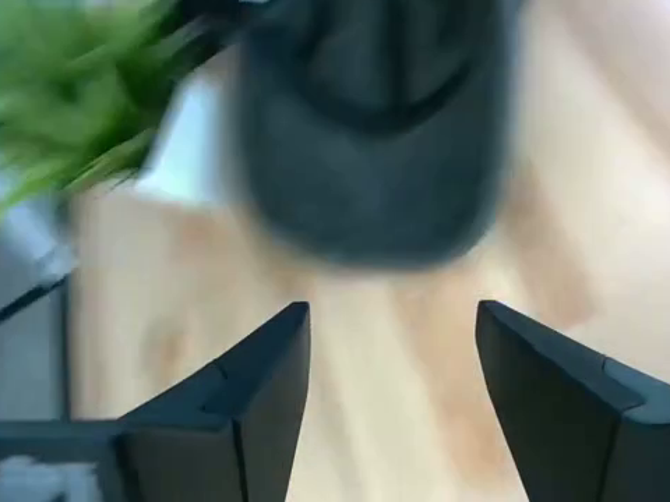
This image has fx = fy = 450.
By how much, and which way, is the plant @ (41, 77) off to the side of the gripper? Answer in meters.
It comes to 0.145 m to the left.
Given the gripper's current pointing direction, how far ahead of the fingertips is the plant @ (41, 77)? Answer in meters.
0.108 m.
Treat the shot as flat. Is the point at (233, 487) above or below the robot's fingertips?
The point at (233, 487) appears below the robot's fingertips in the shot.
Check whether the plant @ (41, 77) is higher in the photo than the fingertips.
Yes.
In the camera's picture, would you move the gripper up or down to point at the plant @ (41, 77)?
Up in the wrist-cam view.
